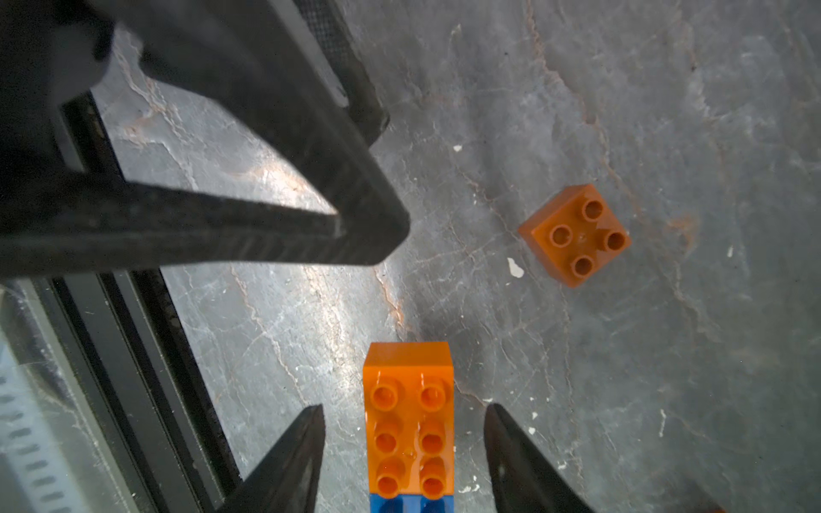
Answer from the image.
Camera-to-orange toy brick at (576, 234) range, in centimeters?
12.7 centimeters

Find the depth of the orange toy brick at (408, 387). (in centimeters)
10.0 centimeters

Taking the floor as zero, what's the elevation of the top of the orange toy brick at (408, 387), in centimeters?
6.2 centimeters

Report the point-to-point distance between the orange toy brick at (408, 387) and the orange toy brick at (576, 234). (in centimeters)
9.4 centimeters

